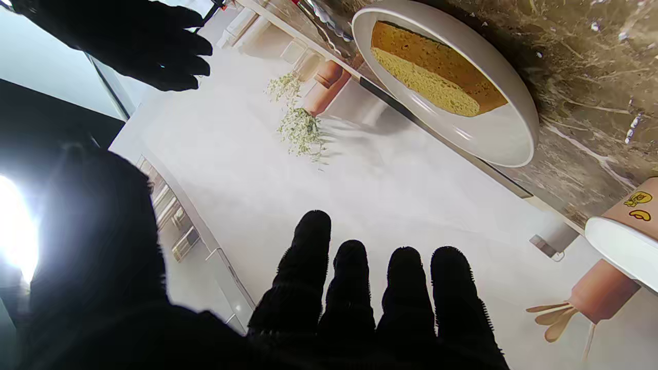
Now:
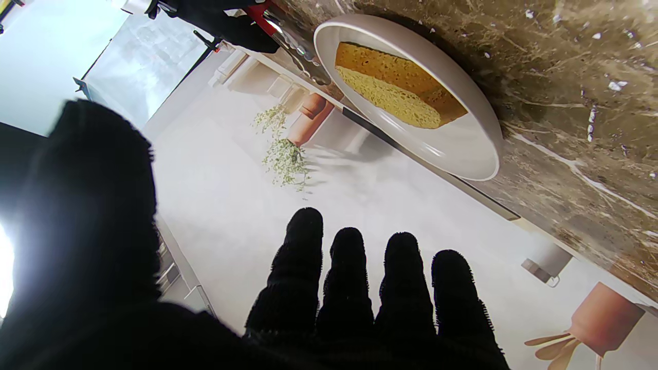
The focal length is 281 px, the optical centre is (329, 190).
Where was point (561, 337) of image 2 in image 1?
[560, 306]
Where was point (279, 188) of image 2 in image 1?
[295, 158]
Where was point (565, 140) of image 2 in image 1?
[601, 139]
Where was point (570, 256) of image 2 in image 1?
[578, 234]
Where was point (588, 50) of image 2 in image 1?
[647, 67]
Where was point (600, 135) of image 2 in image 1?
[638, 139]
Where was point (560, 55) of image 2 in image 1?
[617, 67]
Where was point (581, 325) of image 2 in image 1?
[579, 296]
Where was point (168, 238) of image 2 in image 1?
[186, 203]
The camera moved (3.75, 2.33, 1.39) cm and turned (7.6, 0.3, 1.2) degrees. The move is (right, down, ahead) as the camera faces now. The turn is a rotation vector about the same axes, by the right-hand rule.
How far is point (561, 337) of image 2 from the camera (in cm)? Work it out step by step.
Match in image 1: (560, 306)
Lens distortion: small
Without the rotation = (560, 306) rotated by (-7.6, -0.3, -1.2) degrees = (576, 346)
Shift in x = 576 - 561 = 15 px
Pixels from centre = 576 - 329 = 247 px
Depth = (focal length * move right - pixels from centre * move ahead) / shift = (281 * 3.75 - 247 * 1.39) / 15 = (1053.75 - 343.33) / 15 = 710.42 / 15 = 47.4 cm
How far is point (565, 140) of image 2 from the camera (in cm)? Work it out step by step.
Match in image 1: (601, 139)
Lens distortion: small
Without the rotation = (601, 139) rotated by (-7.6, -0.3, -1.2) degrees = (593, 171)
Shift in y = 171 - 140 = 31 px
Pixels from centre = 171 - 190 = -19 px
Depth = (focal length * move down - pixels from centre * move ahead) / shift = (281 * 2.33 - (-19) * 1.39) / 31 = (654.73 - (-26.41)) / 31 = 681.14 / 31 = 22.0 cm
